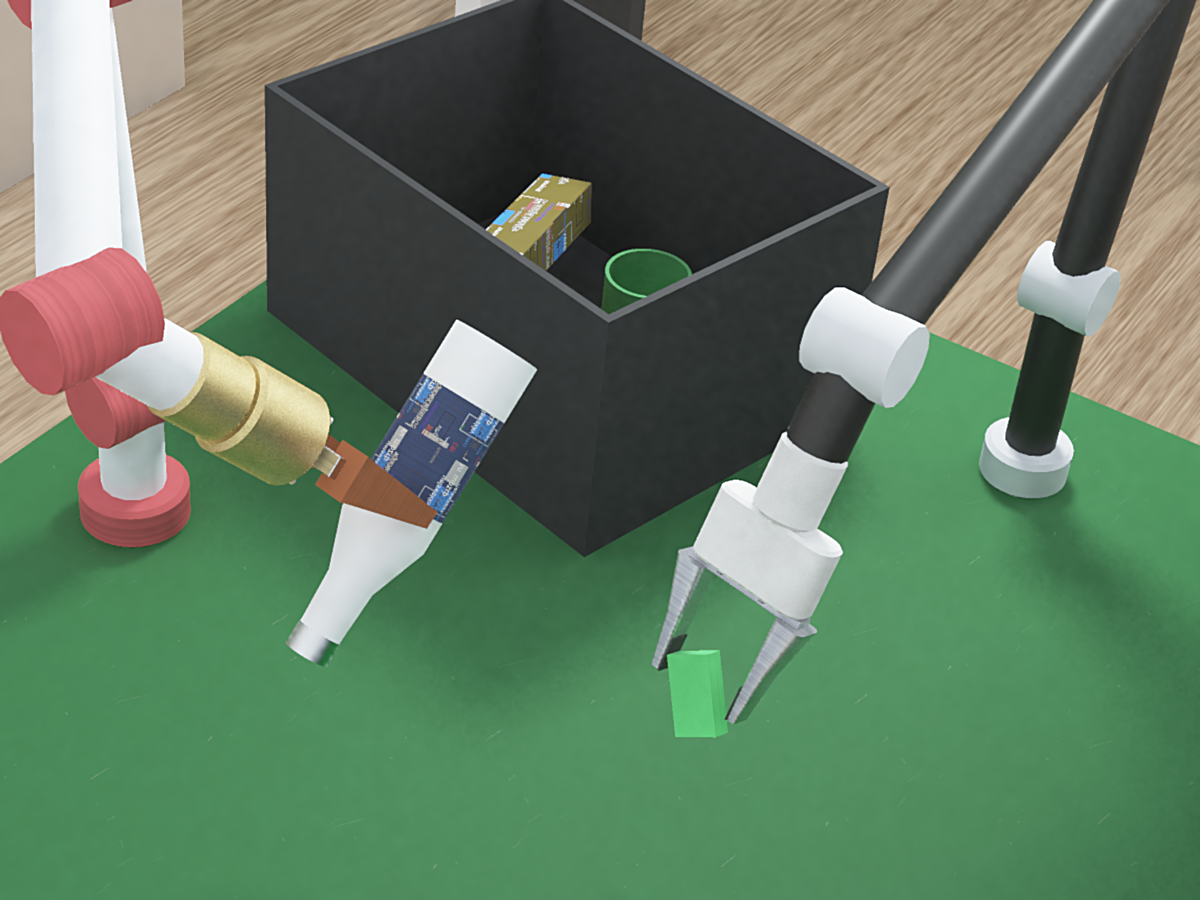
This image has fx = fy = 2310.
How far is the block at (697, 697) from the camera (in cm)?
149.5
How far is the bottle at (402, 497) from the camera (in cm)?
145.4
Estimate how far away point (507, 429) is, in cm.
176.3
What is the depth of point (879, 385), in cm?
136.8
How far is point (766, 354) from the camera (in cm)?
178.6
